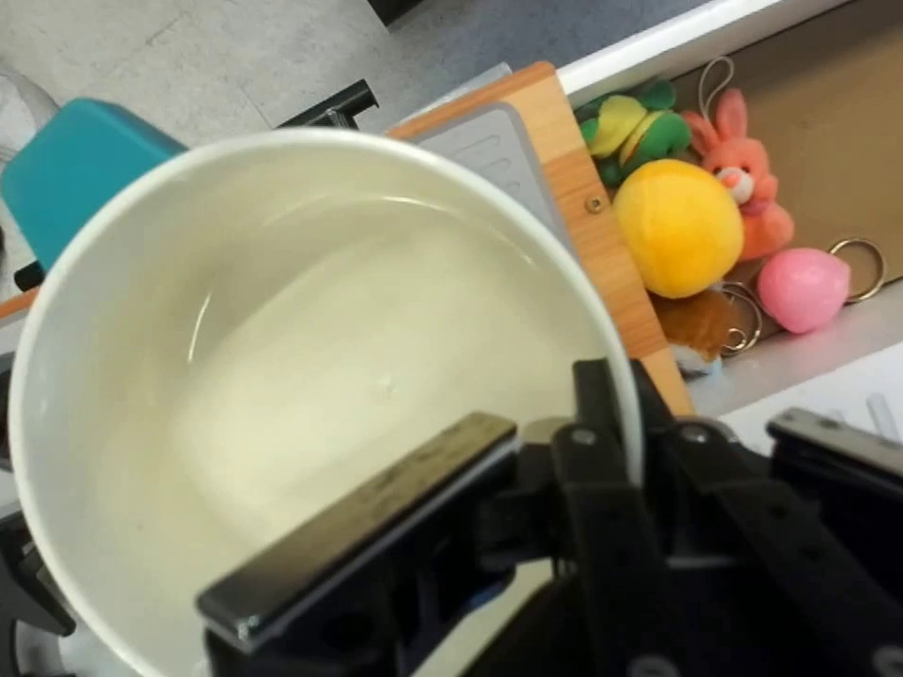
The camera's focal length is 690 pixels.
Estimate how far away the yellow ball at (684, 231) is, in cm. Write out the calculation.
Actual span ≈ 6.1 cm
Edge pixels: (654, 162), (709, 286)
Apparent span = √((709 − 654)² + (286 − 162)²) = 136 px
Depth = focal length × actual span / apparent span = 690 × 6.1 / 136 = 30.9 cm
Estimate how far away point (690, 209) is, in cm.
29.8
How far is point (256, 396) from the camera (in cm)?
18.2
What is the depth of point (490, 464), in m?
0.114
